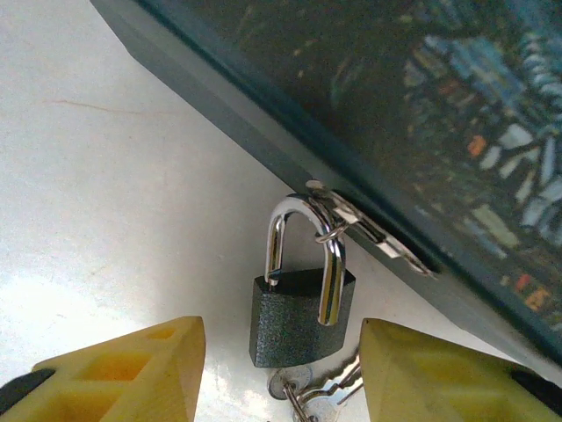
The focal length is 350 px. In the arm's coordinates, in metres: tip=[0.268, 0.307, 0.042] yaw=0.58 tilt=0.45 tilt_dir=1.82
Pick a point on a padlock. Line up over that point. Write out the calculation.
Padlock: at (301, 308)
Where the gripper would land: (279, 322)
Error right in the picture ≈ 0.006 m
Error up in the picture ≈ 0.004 m
Picture right, in the arm's axes = (cos(yaw), sin(yaw)) = (cos(0.58), sin(0.58)) = (0.836, 0.548)
Picture up, in the arm's axes = (-sin(yaw), cos(yaw)) = (-0.548, 0.836)
Move = error right · picture right + error up · picture up = 0.006 · (0.836, 0.548) + 0.004 · (-0.548, 0.836) = (0.003, 0.007) m
New position = tip + move = (0.268, 0.307) + (0.003, 0.007) = (0.271, 0.314) m
Distance to move = √(0.003² + 0.007²) = 0.008 m
Lined up before the move (within 0.02 m)? 0.008 < 0.02, so yes
